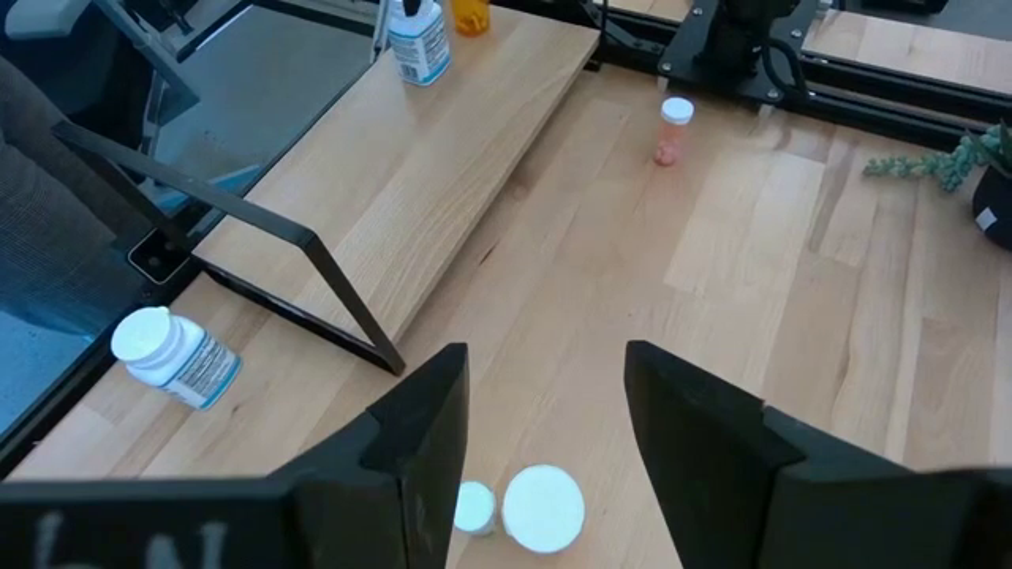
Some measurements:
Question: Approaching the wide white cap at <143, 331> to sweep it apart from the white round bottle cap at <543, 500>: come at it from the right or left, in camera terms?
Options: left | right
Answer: right

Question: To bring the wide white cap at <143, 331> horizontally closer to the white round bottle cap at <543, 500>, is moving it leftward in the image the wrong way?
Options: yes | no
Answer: yes

